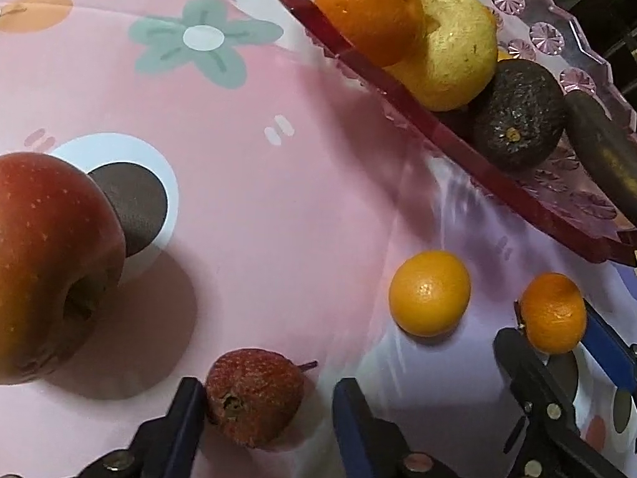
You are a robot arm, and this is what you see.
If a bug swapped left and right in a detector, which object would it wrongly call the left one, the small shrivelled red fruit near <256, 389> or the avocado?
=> the avocado
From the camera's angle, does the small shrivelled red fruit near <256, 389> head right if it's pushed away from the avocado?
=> no
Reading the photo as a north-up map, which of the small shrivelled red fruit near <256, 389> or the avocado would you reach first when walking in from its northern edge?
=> the avocado
